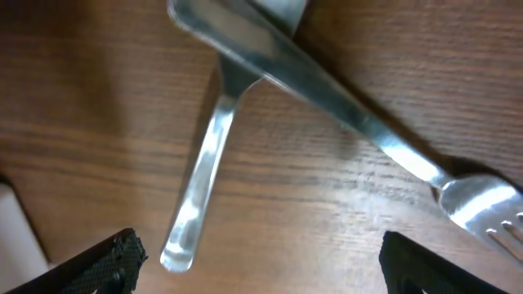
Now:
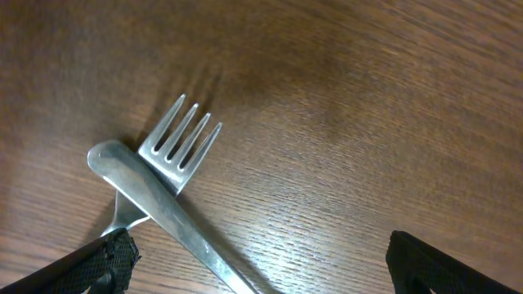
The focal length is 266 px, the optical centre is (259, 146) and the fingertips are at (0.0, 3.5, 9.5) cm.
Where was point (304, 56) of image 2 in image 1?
out of view
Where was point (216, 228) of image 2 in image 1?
[352, 78]
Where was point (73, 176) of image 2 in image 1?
[163, 49]
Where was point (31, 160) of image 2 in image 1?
[115, 40]
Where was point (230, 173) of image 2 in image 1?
out of view
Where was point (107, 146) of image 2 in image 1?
out of view
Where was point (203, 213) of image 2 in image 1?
[333, 59]
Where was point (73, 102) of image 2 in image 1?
out of view
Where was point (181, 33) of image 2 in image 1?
out of view
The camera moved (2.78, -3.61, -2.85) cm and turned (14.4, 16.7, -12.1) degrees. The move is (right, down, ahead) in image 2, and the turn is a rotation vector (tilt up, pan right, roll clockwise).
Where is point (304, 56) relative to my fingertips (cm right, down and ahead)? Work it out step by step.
Same point in image 1: out of view, so can't triangulate
Depth ≈ 11.8 cm
Right of the camera = (x - centre x) * depth / focal length = (304 - 259) * 11.8 / 266 = 2.0 cm
Down from the camera = (y - centre y) * depth / focal length = (56 - 146) * 11.8 / 266 = -4.0 cm
From the fingertips = (right, down, depth) - fingertips = (2.0, -4.0, 11.8) - (0.0, 3.5, 9.5) = (2.0, -7.5, 2.3) cm
Would the fingertips close on that exact spot? no
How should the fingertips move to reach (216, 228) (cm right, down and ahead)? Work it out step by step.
Same point in image 1: (352, 78)
Lens distortion: small
Without the rotation = (352, 78) rotated by (-14.4, -16.7, 12.1) degrees = (274, 159)
Shift in y = 159 - 228 = -69 px
Pixels from centre = 159 - 146 = 13 px
Depth = (focal length * move down - pixels from centre * move ahead) / shift = (266 * (-3.61) - 13 * (-2.85)) / (-69) = (-960.26 - (-37.05)) / (-69) = -923.21 / (-69) = 13.4 cm
Right of the camera = (x - centre x) * depth / focal length = (216 - 259) * 13.4 / 266 = -2.2 cm
Down from the camera = (y - centre y) * depth / focal length = (228 - 146) * 13.4 / 266 = 4.1 cm
From the fingertips = (right, down, depth) - fingertips = (-2.2, 4.1, 13.4) - (0.0, 3.5, 9.5) = (-2.2, 0.6, 3.9) cm
Would the fingertips close on that exact spot? no
